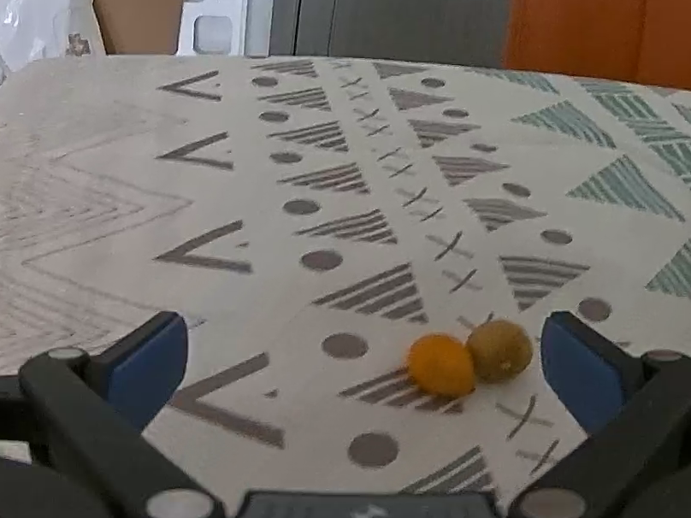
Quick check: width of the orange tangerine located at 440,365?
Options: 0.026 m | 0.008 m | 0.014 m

0.026 m

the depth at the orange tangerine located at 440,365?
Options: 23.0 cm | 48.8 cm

23.0 cm

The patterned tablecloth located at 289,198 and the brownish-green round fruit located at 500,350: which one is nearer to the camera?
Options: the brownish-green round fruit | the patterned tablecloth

the brownish-green round fruit

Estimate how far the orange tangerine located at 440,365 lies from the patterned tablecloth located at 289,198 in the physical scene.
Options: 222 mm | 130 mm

130 mm

